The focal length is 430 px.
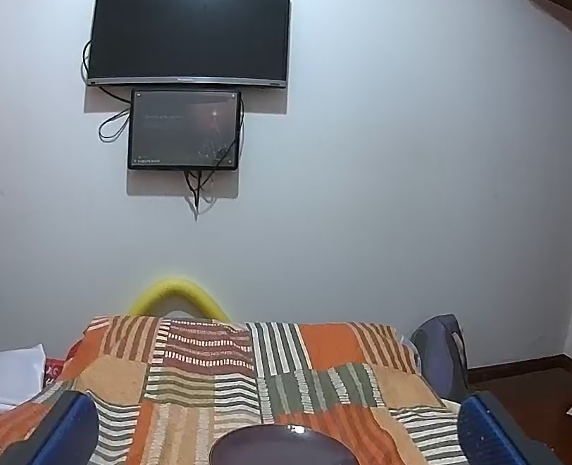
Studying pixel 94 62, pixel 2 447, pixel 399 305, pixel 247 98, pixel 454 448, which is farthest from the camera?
pixel 399 305

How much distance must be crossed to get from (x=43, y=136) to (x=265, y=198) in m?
0.89

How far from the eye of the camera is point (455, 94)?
1713 millimetres

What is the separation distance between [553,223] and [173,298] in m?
1.84

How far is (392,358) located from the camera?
0.83 m

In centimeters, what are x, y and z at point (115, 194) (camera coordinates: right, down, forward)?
(-62.5, -14.7, 150.7)

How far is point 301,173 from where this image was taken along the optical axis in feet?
5.36

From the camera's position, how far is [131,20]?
4.478 ft

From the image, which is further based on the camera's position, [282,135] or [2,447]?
[282,135]

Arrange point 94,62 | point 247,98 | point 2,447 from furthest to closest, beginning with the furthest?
point 247,98 > point 94,62 > point 2,447

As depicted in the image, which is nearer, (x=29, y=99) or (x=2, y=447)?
(x=2, y=447)

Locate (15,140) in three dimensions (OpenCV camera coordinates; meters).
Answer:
(-1.024, -0.372, 1.396)

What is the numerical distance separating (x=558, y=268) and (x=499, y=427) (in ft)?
7.66

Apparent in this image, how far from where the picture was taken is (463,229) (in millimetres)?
1806

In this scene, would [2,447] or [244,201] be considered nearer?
[2,447]

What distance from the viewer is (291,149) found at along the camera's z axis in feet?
5.30

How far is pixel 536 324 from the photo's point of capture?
6.526 feet

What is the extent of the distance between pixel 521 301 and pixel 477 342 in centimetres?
32.0

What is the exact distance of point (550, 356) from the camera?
2045 mm

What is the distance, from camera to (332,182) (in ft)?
5.45

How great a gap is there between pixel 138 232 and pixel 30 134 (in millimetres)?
579

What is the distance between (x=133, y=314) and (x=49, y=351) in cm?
41.5

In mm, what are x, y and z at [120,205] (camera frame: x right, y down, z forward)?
(-608, -107, 1516)
